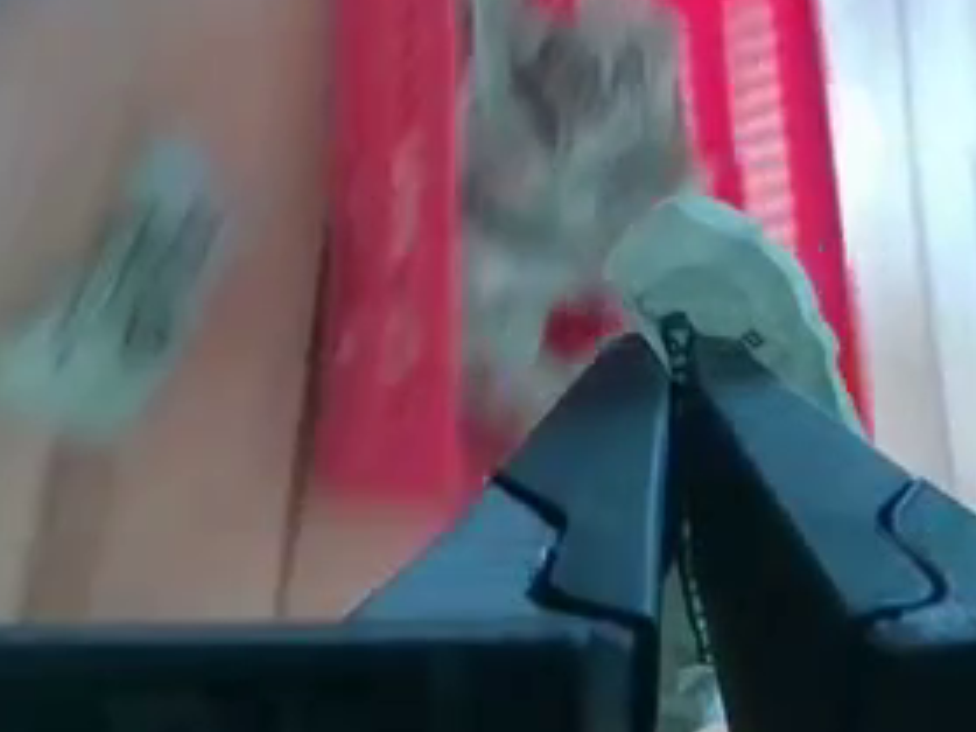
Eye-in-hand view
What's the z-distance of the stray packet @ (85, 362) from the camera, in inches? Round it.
approximately 7 inches
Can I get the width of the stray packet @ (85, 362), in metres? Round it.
approximately 0.02 metres
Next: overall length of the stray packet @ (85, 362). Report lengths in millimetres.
approximately 46 millimetres
